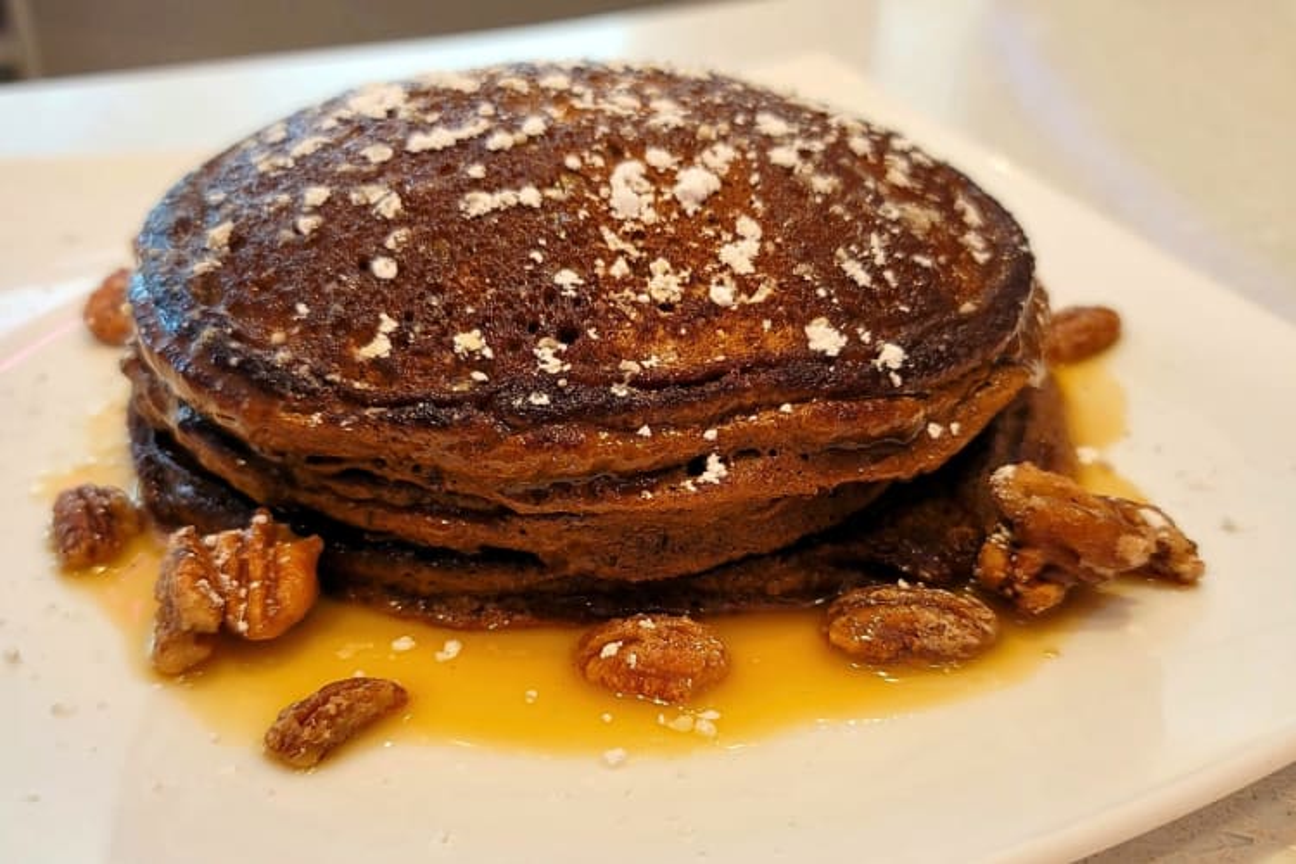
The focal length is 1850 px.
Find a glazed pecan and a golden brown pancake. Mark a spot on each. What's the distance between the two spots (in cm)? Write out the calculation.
Glazed pecan: at (1073, 540), depth ≈ 25.1 cm
Golden brown pancake: at (578, 322), depth ≈ 25.1 cm
Difference across the image ≈ 7.3 cm
Depth difference = 25.1 − 25.1 = 0.0 cm
Total distance = √(difference across the image² + depth difference²) = √(7.3² + 0.0²) = 7.3 cm
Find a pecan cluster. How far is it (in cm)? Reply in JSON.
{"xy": [230, 588], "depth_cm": 24.8}
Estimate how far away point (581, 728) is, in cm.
24.3
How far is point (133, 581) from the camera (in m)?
0.265
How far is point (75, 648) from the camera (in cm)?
25.0
